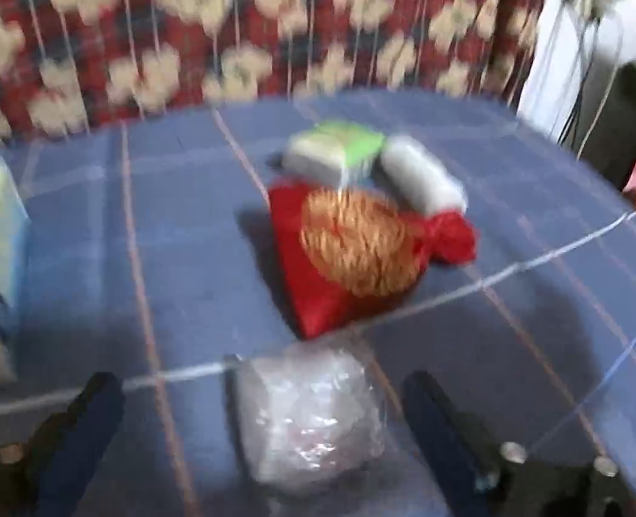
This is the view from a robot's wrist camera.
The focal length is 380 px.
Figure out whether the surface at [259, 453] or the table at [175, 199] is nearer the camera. surface at [259, 453]
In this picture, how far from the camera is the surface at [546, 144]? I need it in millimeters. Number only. 414
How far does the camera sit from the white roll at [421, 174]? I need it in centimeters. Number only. 24
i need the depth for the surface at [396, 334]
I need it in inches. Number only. 7
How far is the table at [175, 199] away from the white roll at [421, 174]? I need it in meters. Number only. 0.16
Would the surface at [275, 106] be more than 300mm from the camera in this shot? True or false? True.
